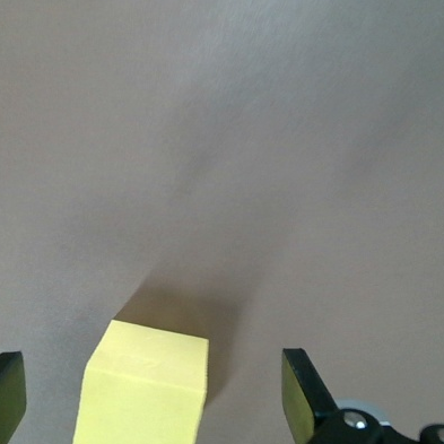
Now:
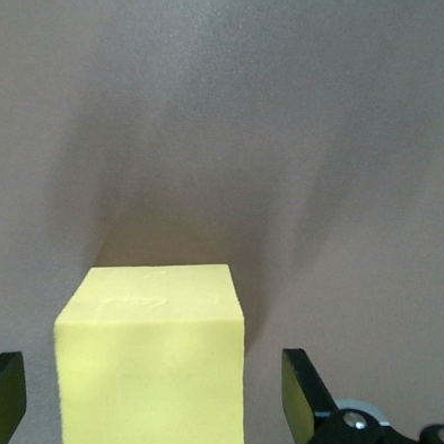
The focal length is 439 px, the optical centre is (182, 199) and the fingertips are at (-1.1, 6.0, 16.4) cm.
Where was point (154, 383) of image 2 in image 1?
[140, 418]
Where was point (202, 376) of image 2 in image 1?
[171, 422]
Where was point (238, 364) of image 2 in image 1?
[195, 418]
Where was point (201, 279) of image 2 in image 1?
[185, 350]
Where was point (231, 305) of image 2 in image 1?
[199, 379]
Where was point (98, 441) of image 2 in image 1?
out of view
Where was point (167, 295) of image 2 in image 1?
[160, 359]
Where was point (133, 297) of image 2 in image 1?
[138, 356]
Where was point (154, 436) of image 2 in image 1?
out of view
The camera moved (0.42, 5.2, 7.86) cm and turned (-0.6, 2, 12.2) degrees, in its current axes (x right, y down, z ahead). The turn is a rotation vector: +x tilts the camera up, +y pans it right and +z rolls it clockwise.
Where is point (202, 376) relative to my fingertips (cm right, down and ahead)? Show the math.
In image 1: (171, 422)
Lens distortion: small
Corrected for the turn = (171, 422) rotated by (0.6, -2, -12.2) degrees = (203, 415)
Parallax in y = 415 - 376 = 39 px
Pixels from centre = 415 - 199 = 216 px
Depth = (focal length × move down - pixels from centre × move ahead) / parallax = (439 × 5.2 - 216 × 7.86) / 39 = (2282.8 - 1697.76) / 39 = 585.04 / 39 = 15.0 cm
Right of the camera = (x - centre x) × depth / focal length = (202 - 182) × 15.0 / 439 = 0.7 cm
Down from the camera = (y - centre y) × depth / focal length = (376 - 199) × 15.0 / 439 = 6.0 cm
From the fingertips = (right, down, depth) - fingertips = (0.7, 6.0, 15.0) - (-1.1, 6.0, 16.4) = (1.8, 0.0, -1.4) cm
Is that point where the fingertips would close? yes
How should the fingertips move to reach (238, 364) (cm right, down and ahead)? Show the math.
In image 1: (195, 418)
Lens distortion: small
Corrected for the turn = (195, 418) rotated by (0.6, -2, -12.2) degrees = (225, 406)
Parallax in y = 406 - 364 = 42 px
Pixels from centre = 406 - 199 = 207 px
Depth = (focal length × move down - pixels from centre × move ahead) / parallax = (439 × 5.2 - 207 × 7.86) / 42 = (2282.8 - 1627.02) / 42 = 655.78 / 42 = 15.6 cm
Right of the camera = (x - centre x) × depth / focal length = (238 - 182) × 15.6 / 439 = 2.0 cm
Down from the camera = (y - centre y) × depth / focal length = (364 - 199) × 15.6 / 439 = 5.9 cm
From the fingertips = (right, down, depth) - fingertips = (2.0, 5.9, 15.6) - (-1.1, 6.0, 16.4) = (3.1, -0.1, -0.8) cm
Is that point where the fingertips would close? maybe
